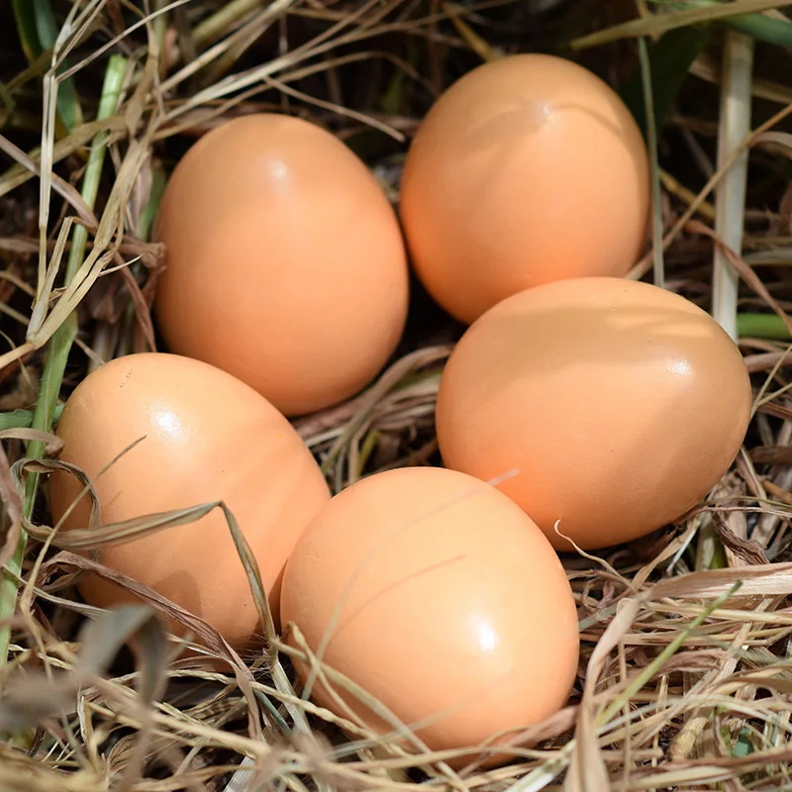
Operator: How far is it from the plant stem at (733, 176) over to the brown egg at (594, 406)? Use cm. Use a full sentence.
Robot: Going straight from the plant stem at (733, 176) to the brown egg at (594, 406) covers 7.0 centimetres.
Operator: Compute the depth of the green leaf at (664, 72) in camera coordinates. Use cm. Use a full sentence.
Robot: The distance from the camera to the green leaf at (664, 72) is 26.6 centimetres.
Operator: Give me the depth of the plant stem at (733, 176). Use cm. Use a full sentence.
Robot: Looking through the camera, the plant stem at (733, 176) is about 26.3 centimetres away.
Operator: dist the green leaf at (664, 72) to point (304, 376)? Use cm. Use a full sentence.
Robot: The straight-line distance between the green leaf at (664, 72) and point (304, 376) is 9.5 centimetres.
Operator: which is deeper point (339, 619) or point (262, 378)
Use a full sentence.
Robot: For point (339, 619) versus point (262, 378), the deeper object is point (262, 378).
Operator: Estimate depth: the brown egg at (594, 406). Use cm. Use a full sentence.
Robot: Along the camera's viewing axis, the brown egg at (594, 406) is 22.1 centimetres out.
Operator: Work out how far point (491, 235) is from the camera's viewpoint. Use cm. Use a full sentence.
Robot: In camera coordinates, point (491, 235) has a depth of 24.7 centimetres.
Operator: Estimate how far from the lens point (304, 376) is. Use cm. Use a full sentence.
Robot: Point (304, 376) has a depth from the camera of 25.1 centimetres.
